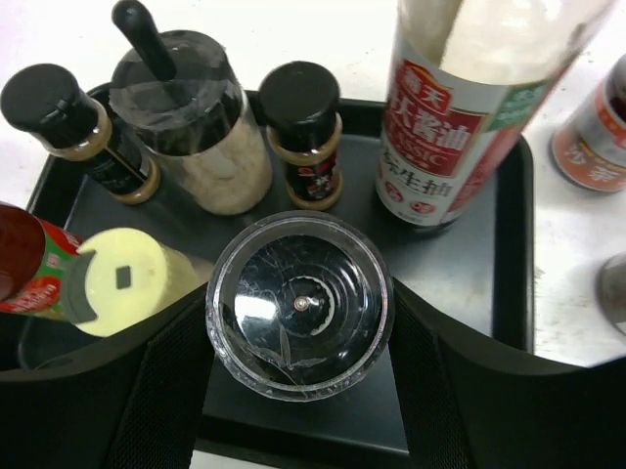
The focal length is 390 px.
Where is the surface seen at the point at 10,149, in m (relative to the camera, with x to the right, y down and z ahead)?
(-0.256, -0.074, 0.320)

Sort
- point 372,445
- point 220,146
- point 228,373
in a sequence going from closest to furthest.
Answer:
point 220,146, point 372,445, point 228,373

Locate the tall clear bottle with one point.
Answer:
[455,118]

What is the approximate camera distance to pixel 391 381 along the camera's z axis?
236 mm

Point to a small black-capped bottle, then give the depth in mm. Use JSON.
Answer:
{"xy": [59, 103], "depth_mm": 197}

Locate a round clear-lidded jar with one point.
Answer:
(293,283)

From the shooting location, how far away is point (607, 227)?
0.844ft

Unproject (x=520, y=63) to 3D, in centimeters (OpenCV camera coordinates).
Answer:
(6.3, -5.3, 11.6)

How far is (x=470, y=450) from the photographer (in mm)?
68

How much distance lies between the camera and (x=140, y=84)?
18.7cm

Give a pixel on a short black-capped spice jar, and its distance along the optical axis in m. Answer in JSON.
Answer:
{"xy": [303, 121], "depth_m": 0.180}

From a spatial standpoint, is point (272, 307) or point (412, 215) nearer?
point (272, 307)

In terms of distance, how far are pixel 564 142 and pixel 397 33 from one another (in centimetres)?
18.2

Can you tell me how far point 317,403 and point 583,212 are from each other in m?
0.22

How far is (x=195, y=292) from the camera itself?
0.13 m

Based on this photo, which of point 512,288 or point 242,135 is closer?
point 242,135

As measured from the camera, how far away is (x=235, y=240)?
0.407 ft

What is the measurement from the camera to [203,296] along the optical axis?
0.13 m

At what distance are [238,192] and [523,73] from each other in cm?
18.0

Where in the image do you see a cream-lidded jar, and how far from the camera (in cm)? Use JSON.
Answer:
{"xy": [122, 277], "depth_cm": 15.7}

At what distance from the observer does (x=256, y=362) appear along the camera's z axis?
11.1 cm

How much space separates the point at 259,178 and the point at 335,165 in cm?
5.5
